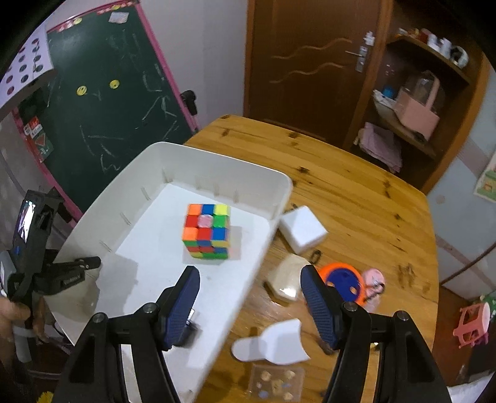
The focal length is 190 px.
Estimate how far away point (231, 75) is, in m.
1.036
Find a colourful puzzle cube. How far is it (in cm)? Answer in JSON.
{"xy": [205, 232], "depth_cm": 22.2}
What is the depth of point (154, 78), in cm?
43.2
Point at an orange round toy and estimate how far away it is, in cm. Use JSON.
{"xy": [341, 276], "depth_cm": 21.8}
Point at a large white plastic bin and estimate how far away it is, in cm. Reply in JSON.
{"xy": [131, 227], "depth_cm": 28.2}
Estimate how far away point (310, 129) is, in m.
1.300
